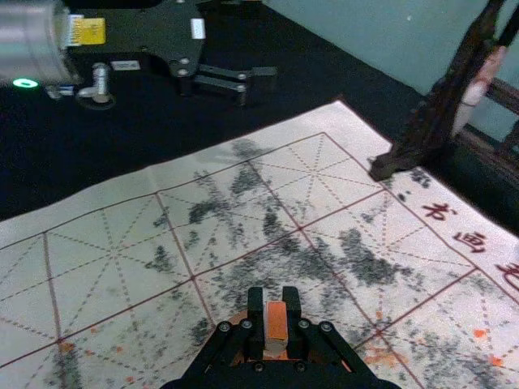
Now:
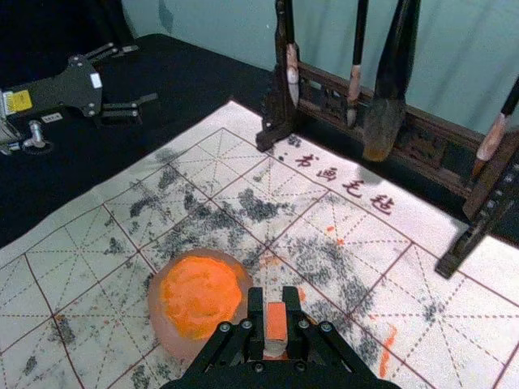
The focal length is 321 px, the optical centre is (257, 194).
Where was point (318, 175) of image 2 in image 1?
[456, 238]
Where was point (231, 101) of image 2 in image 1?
[338, 101]
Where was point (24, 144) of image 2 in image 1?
[80, 93]
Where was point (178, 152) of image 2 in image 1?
[262, 149]
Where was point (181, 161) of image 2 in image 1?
[265, 163]
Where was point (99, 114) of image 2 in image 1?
[191, 77]
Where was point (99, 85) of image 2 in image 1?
[200, 36]
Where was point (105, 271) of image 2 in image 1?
[142, 294]
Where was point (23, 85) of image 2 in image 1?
[100, 11]
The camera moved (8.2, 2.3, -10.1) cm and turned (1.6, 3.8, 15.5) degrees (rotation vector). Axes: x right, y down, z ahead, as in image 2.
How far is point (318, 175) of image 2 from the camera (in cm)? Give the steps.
Match in image 1: (456, 238)
Lens distortion: small
Corrected for the turn = (456, 238) rotated by (-1.6, -3.8, -15.5) degrees = (434, 195)
Shift in x = 434 - 318 = 116 px
Pixels from centre = 434 - 257 = 177 px
Depth = (focal length * move right - pixels from centre * move ahead) / shift = (321 * 8.2 - 177 * (-10.1)) / 116 = (2632.2 - (-1787.7)) / 116 = 4419.9 / 116 = 38.1 cm
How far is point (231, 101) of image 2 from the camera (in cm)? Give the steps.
Match in image 1: (338, 101)
Lens distortion: small
Corrected for the turn = (338, 101) rotated by (-1.6, -3.8, -15.5) degrees = (289, 97)
Shift in x = 289 - 231 = 58 px
Pixels from centre = 289 - 257 = 32 px
Depth = (focal length * move right - pixels from centre * move ahead) / shift = (321 * 8.2 - 32 * (-10.1)) / 58 = (2632.2 - (-323.2)) / 58 = 2955.4 / 58 = 51.0 cm
